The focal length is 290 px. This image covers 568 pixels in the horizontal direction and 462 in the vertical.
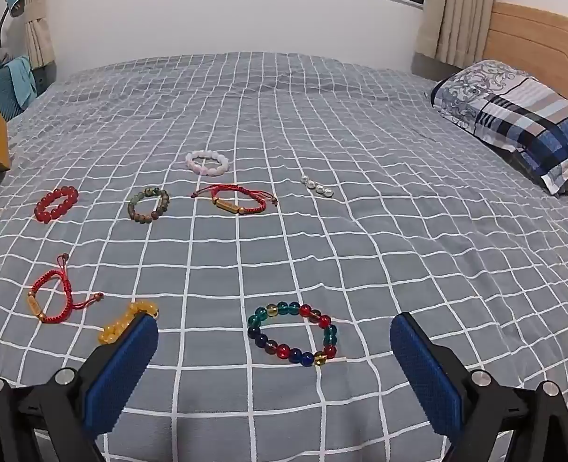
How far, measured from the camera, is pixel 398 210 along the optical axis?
365 millimetres

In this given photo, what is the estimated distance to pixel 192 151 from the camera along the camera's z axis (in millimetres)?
458

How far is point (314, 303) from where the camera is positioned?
0.245 meters

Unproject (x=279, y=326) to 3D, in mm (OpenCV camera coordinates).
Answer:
(-3, 75, 222)

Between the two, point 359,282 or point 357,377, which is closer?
point 357,377

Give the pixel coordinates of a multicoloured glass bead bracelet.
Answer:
(293,334)

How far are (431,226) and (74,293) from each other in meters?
0.423

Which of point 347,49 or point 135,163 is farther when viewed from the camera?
point 347,49

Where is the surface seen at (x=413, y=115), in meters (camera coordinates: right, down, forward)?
(0.416, -0.368, 0.808)

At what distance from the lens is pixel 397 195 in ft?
1.286

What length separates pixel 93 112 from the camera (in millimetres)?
680

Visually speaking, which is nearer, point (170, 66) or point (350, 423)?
point (350, 423)

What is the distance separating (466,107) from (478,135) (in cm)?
11.1

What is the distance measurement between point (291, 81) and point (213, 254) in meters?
0.814

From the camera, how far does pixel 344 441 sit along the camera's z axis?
5.95 inches

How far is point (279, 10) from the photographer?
95.7 centimetres

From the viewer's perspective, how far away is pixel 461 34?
34.72 inches

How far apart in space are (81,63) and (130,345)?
4.943ft
